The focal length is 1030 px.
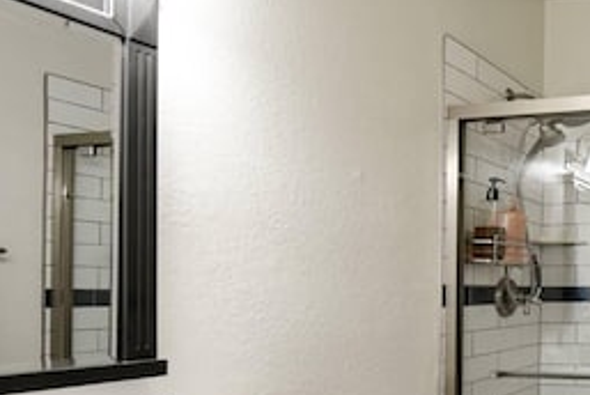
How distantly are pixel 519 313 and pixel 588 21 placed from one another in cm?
151

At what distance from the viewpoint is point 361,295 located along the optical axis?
2.66 meters

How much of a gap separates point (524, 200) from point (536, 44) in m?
1.09

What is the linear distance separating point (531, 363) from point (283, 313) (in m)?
1.37

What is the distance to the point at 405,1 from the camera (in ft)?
9.72

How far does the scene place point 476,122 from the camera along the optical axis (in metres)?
3.35

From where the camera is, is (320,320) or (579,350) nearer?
(320,320)

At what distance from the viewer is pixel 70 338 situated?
165 cm

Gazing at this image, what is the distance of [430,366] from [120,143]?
164cm

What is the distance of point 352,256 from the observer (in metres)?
2.61

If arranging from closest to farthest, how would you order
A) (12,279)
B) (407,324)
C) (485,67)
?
(12,279) < (407,324) < (485,67)

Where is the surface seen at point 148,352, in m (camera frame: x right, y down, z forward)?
(-0.26, 0.27, 1.82)

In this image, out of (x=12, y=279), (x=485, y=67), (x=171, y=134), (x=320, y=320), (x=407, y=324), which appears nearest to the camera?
(x=12, y=279)

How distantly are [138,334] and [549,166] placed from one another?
6.32ft

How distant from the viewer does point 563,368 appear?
3.28 meters

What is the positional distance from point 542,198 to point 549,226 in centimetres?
10

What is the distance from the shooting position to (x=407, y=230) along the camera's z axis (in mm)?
2987

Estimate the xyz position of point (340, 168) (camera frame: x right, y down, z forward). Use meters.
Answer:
(0.11, -0.07, 2.57)

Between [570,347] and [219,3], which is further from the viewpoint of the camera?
[570,347]

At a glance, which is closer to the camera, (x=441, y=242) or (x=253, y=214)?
(x=253, y=214)

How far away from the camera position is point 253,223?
218cm

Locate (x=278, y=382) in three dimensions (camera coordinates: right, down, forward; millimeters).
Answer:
(-35, 402, 2237)

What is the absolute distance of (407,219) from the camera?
299cm
